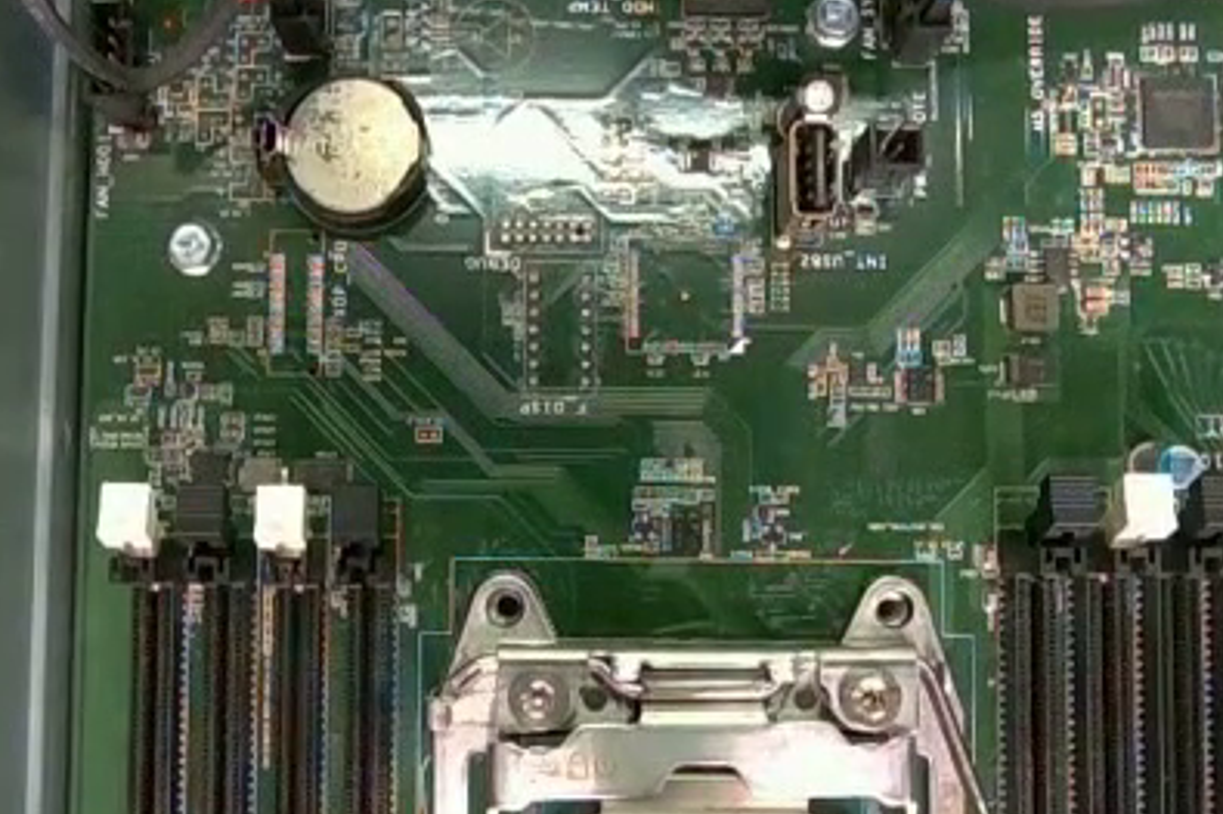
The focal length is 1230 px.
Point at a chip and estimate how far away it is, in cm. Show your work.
Location: (1178, 103)
Opposite edges: (1140, 114), (1218, 114)
Apparent size = 1218 - 1140 = 78 px
Physical size ≈ 1.2 cm
Depth = focal length · physical size / apparent size = 1230 · 1.2 / 78 = 18.9 cm
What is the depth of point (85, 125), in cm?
18.2
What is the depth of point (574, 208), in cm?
18.1
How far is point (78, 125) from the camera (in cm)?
18.0
